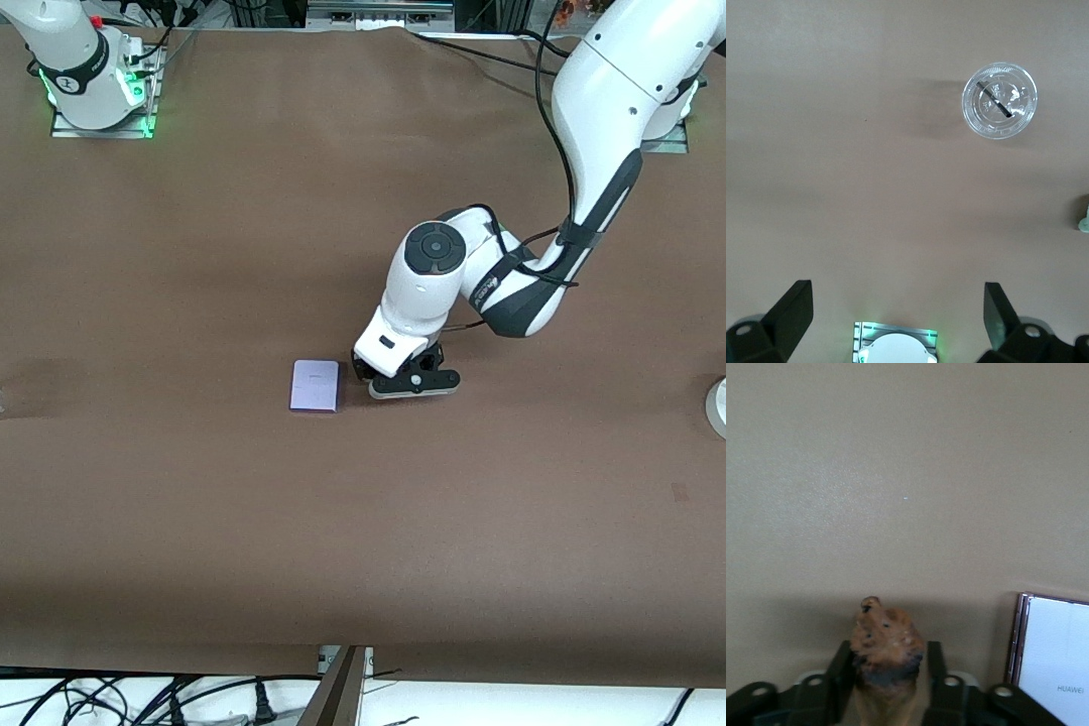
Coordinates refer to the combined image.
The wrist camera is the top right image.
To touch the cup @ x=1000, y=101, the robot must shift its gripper one hundred eighteen millimetres to the right, one hundred forty-one millimetres up and two hundred forty millimetres forward.
